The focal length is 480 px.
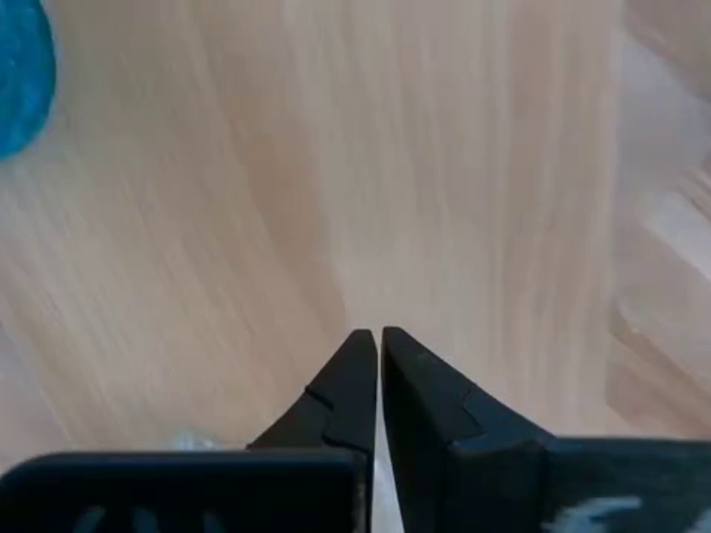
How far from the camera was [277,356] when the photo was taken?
0.536 ft

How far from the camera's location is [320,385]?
2.95 inches

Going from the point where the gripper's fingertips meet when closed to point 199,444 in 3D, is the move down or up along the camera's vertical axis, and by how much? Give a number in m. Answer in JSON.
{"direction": "down", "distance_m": 0.048}

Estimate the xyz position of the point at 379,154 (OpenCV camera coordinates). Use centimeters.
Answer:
(0.7, -3.2, 13.8)

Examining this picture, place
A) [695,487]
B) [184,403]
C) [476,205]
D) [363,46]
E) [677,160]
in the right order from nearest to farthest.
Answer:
[695,487] < [363,46] < [476,205] < [184,403] < [677,160]

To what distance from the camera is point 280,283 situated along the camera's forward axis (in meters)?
0.15

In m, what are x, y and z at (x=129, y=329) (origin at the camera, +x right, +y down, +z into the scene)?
(-0.075, 0.021, 0.154)

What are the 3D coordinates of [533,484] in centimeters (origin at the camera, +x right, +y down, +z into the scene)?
(1.5, 1.8, 4.0)

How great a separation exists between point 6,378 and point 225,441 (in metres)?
0.12

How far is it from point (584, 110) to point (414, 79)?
0.05 m

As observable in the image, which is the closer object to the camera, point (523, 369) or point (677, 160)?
point (523, 369)

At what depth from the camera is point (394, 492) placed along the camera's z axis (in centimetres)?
19.5

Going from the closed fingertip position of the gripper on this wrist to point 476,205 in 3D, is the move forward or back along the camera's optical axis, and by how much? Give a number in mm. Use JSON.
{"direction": "forward", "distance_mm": 37}

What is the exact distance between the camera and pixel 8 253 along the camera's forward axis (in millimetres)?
140

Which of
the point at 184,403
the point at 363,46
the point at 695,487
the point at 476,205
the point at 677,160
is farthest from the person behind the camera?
the point at 677,160

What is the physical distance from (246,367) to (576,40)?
14.0cm

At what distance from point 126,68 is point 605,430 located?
0.27 m

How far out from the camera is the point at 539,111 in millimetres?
136

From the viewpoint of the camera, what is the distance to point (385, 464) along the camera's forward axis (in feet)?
0.61

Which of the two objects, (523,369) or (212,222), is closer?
(212,222)

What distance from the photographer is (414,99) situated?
133 mm

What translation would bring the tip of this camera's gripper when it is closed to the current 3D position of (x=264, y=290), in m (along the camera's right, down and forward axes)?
(-0.034, -0.011, 0.043)

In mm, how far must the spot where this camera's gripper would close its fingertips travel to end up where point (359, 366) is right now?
27

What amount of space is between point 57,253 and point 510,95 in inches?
5.55

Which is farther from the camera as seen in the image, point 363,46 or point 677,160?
point 677,160

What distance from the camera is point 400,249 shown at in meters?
0.15

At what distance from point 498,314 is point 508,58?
0.260 feet
